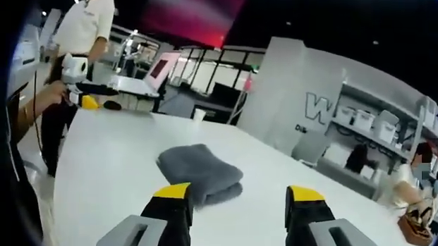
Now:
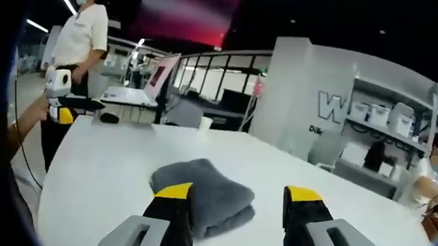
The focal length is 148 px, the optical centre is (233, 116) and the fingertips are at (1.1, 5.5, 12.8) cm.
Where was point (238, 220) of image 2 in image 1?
[230, 193]
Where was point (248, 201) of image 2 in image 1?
[237, 179]
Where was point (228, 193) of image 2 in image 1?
[222, 171]
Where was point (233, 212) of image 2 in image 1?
[225, 186]
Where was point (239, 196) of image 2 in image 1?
[231, 174]
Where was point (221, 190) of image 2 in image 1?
[217, 168]
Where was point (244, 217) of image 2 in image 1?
[234, 192]
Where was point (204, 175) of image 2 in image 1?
[203, 157]
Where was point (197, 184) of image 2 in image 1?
[198, 163]
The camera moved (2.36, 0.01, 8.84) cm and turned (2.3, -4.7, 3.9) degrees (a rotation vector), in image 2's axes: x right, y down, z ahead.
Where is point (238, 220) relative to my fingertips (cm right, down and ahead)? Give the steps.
In image 1: (230, 193)
Lens distortion: too large to triangulate
Depth ≈ 26.8 cm
Right of the camera ≈ 1.2 cm
Down from the camera ≈ 22.8 cm
Offset = (right, down, depth) − fingertips = (1.2, 22.8, 26.8) − (1.1, 5.5, 12.8) = (0.1, 17.3, 14.0) cm
Between the fingers? no
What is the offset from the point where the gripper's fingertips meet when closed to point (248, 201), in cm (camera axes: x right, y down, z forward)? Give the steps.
In image 1: (237, 179)
Lens distortion: too large to triangulate
Depth ≈ 28.9 cm
Right of the camera ≈ 3.4 cm
Down from the camera ≈ 18.9 cm
Offset = (right, down, depth) − fingertips = (3.4, 18.9, 28.9) − (1.1, 5.5, 12.8) = (2.3, 13.4, 16.1) cm
Between the fingers? no
